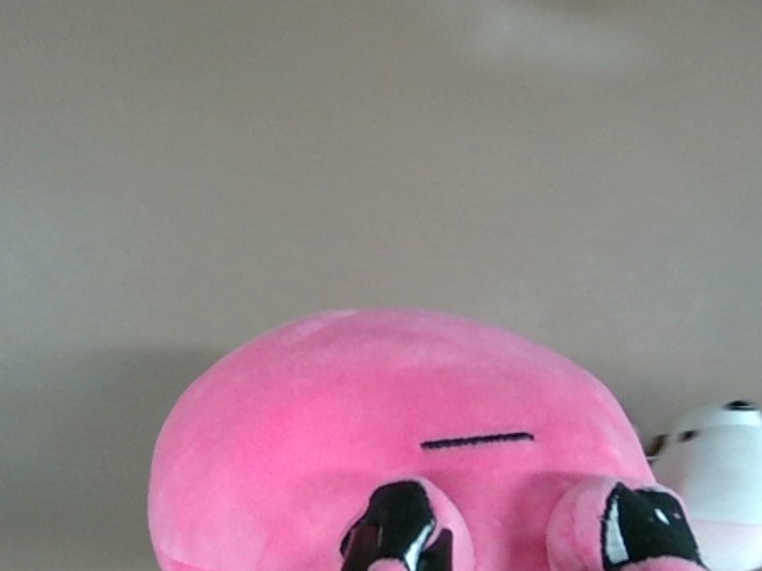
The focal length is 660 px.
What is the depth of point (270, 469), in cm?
19.3
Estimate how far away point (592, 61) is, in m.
0.53
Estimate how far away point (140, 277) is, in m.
0.46
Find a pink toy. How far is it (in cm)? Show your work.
Position in the image: (341, 405)
Edges: (157, 445), (683, 521)
Size in pixels = sqrt((683 - 157)^2 + (521 - 445)^2) = 531 px
True size ≈ 15.7 cm
Depth = focal length * true size / size in pixels = 660 * 15.7 / 531 = 19.5 cm
